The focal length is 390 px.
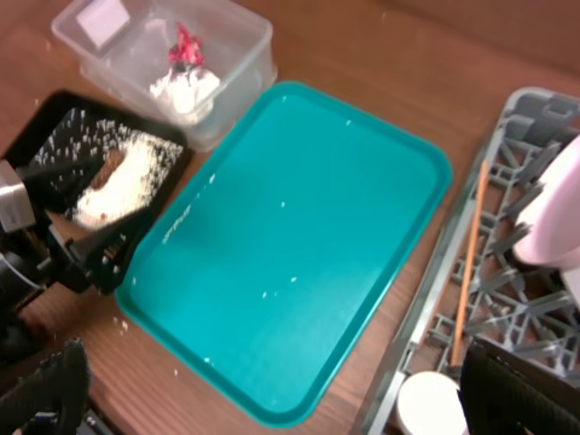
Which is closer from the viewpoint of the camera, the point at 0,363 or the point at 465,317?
the point at 0,363

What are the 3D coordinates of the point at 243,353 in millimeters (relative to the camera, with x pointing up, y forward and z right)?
(-165, 474, -57)

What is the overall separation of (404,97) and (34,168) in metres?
0.494

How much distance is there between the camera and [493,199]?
0.512 m

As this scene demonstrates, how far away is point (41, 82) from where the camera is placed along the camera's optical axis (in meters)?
0.702

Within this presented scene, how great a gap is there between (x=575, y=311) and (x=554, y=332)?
33mm

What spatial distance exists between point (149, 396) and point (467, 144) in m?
0.532

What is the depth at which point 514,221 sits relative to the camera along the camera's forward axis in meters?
0.489

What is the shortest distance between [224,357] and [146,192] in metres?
0.262

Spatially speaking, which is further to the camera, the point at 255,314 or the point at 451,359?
the point at 255,314

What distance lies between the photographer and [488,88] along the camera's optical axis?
0.583m

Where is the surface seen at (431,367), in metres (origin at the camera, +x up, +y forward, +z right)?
(-0.168, 0.443, 0.158)

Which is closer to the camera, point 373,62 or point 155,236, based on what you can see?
point 155,236

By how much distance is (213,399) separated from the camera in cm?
45.9

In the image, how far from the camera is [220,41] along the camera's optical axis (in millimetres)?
653

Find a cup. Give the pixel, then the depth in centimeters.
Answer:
[430, 405], 33.8 centimeters

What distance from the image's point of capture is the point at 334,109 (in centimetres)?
59.2

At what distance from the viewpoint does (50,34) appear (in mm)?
751
